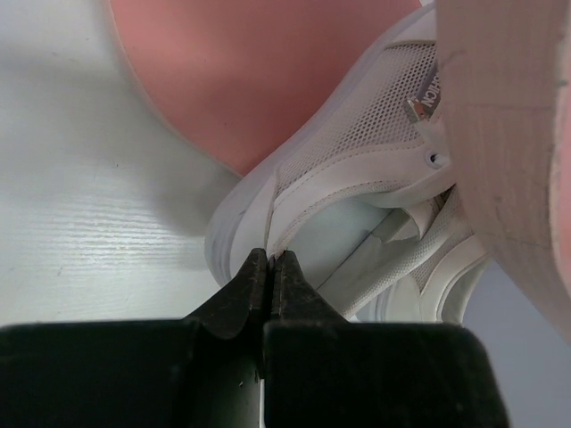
Along the viewing direction, how far away is the point at [265, 54] in cm?

18.8 centimetres.

In the actual world, the point at [373, 358] is how far from the point at [56, 242] in cm?

19.6 centimetres.

How far does the point at [373, 358] lie from the point of view of this shot in cm?

3.1 centimetres.

